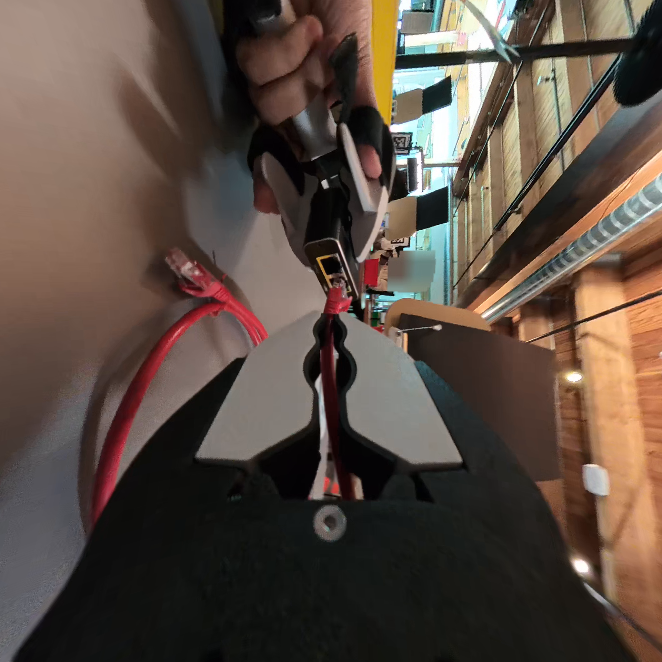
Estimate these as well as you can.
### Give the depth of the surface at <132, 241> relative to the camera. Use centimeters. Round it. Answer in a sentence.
The camera is 11 cm from the surface at <132, 241>.

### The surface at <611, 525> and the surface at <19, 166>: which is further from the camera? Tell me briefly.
The surface at <611, 525>, by depth.

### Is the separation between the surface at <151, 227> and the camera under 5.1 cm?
no

